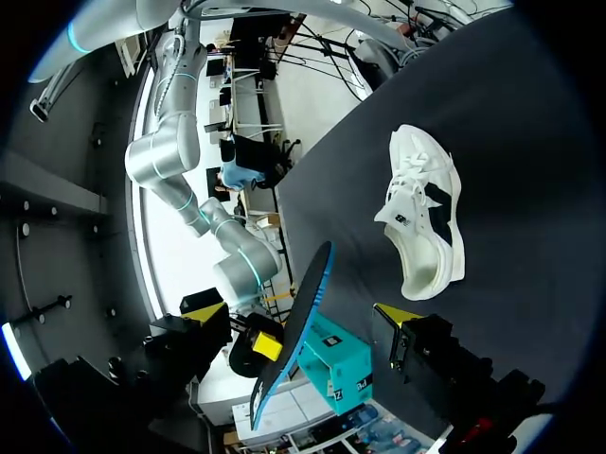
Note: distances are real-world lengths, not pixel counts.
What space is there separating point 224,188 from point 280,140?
1197mm

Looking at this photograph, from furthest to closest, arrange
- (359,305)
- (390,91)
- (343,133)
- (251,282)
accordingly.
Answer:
(359,305) → (343,133) → (251,282) → (390,91)

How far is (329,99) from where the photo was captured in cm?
166.0

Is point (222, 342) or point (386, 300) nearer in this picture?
point (222, 342)

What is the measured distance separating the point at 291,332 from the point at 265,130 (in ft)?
11.205

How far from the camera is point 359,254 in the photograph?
0.543 metres

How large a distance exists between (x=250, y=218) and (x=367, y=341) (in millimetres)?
2846

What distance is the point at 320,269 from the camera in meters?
0.185

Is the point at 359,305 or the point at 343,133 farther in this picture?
the point at 359,305

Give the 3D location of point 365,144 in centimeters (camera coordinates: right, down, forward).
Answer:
(15.3, -21.0, 42.9)

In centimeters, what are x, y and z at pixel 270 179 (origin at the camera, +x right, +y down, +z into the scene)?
(-40.7, -69.6, 256.2)

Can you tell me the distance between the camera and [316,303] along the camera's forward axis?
0.514 ft

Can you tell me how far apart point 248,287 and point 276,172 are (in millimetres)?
2296

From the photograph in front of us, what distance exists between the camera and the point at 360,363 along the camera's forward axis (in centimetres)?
52.5

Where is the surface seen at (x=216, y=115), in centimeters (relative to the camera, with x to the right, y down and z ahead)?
(-158.0, -216.5, 303.2)

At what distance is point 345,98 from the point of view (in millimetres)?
1458

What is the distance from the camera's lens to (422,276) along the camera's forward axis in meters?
0.276

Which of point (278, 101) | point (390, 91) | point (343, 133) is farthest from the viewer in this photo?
point (278, 101)

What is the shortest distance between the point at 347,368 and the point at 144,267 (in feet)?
10.146

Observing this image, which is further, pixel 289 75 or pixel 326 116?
pixel 289 75

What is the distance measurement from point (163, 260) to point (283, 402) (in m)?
3.074

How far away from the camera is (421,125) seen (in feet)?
0.902

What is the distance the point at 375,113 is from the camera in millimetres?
367
